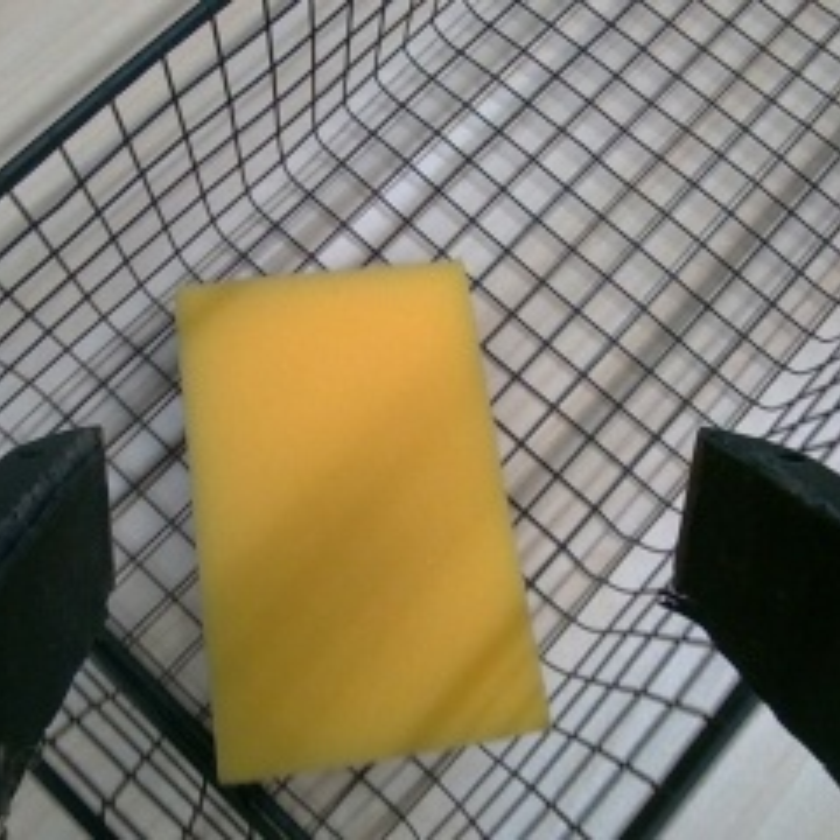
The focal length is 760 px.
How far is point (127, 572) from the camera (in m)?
0.192
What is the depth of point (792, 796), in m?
0.186
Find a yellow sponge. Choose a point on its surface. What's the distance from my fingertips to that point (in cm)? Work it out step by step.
Where the fingertips would meet: pixel (393, 470), depth ≈ 11.4 cm
Yellow sponge: pixel (369, 621), depth ≈ 15.9 cm
Ahead = object depth − fingertip depth = 15.9 − 11.4 = 4.5 cm
Right of the fingertips ≈ -0.1 cm
Down from the fingertips ≈ 3.5 cm
Total distance = √(ahead² + right² + down²) = √(4.5² + (-0.1)² + 3.5²) = 5.7 cm
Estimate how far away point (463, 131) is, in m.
0.221
